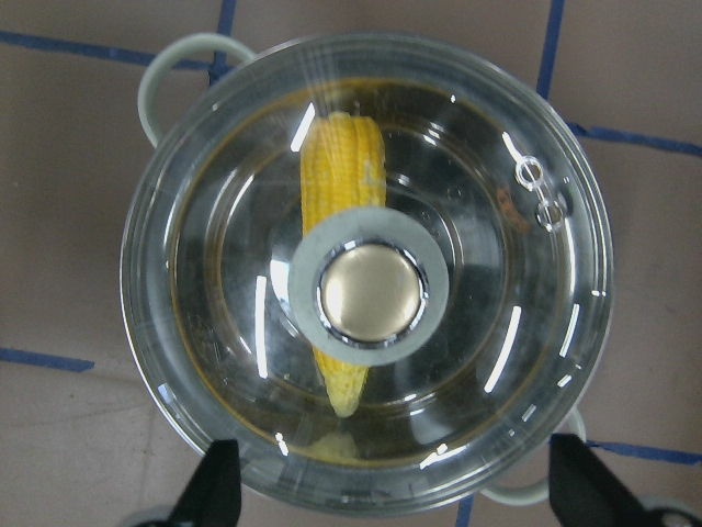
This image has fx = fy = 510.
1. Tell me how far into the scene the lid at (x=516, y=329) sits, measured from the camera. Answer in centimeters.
Its depth is about 30.2 centimeters.
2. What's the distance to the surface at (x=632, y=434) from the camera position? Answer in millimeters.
The depth is 397 millimeters.
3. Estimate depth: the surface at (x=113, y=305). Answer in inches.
15.3 inches or so.
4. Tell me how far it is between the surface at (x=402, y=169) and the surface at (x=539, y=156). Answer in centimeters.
About 9.3 centimeters apart.
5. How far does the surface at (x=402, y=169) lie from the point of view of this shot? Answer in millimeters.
The surface at (x=402, y=169) sits about 330 millimeters away.
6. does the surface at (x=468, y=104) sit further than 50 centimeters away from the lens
nope
